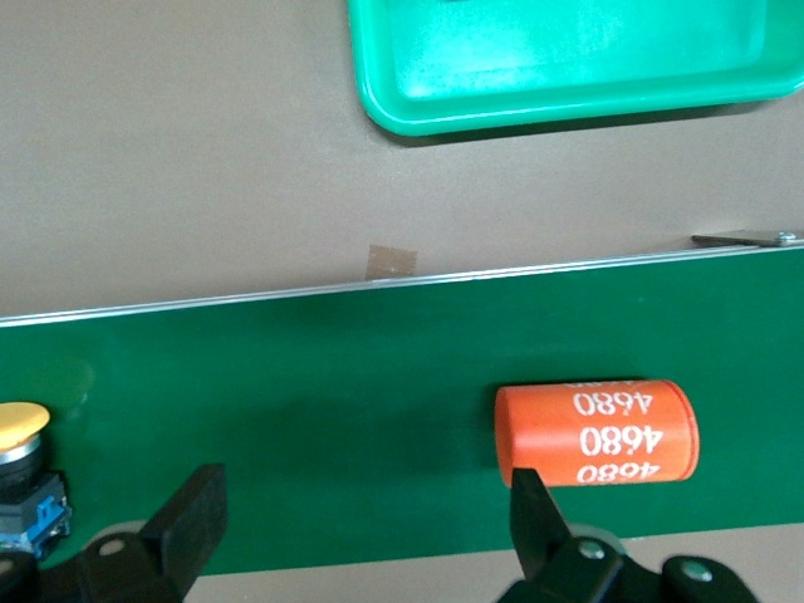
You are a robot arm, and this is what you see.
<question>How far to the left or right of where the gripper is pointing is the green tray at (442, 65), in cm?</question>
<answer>3 cm right.</answer>
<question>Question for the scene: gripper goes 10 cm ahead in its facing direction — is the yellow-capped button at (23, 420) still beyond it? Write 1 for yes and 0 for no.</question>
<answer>0</answer>
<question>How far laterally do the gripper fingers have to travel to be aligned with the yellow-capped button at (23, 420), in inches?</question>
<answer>7 in left.</answer>
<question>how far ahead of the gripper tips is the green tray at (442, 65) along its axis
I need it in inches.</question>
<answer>Around 5 in.</answer>
